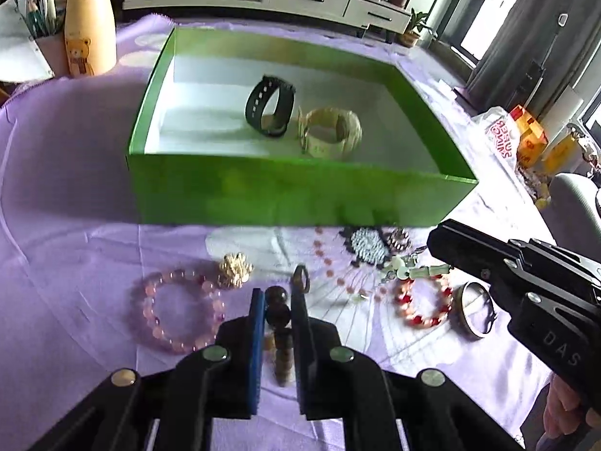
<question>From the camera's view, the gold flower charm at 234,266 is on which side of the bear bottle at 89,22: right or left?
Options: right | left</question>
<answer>right</answer>
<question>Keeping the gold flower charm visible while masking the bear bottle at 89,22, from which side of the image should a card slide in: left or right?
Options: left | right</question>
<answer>left</answer>
